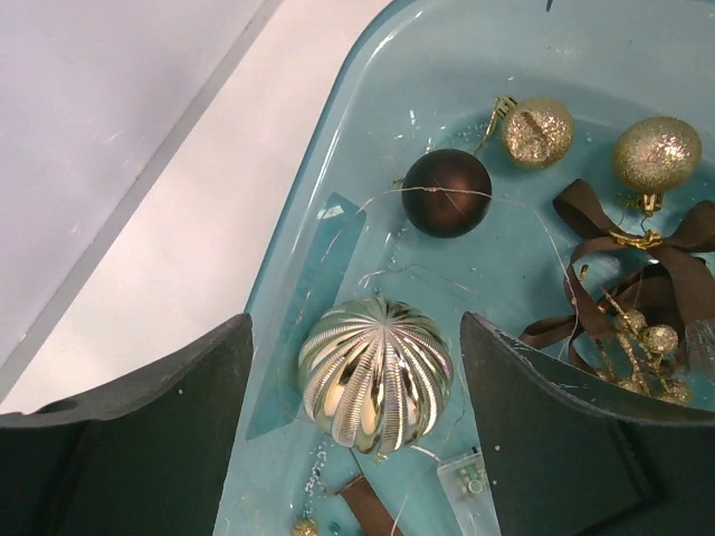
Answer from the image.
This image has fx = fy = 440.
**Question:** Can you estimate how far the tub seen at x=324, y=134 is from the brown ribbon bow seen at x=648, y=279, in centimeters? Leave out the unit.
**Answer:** 17.2

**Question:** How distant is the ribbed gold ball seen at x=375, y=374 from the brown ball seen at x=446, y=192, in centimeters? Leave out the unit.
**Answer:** 9.5

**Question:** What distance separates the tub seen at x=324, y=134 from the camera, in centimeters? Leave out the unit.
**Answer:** 19.3

